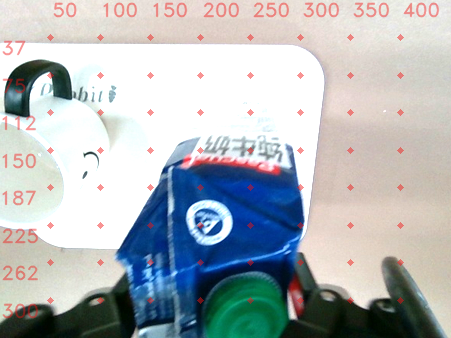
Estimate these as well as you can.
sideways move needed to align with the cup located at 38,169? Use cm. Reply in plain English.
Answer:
18.1 centimetres left or so.
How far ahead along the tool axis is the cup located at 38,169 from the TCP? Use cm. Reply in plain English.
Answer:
Close to 12.6 centimetres.
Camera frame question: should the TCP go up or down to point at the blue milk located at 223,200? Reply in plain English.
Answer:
Needs to go up.
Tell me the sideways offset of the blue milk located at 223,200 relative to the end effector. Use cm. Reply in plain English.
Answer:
Roughly 0.5 centimetres right for the blue milk located at 223,200.
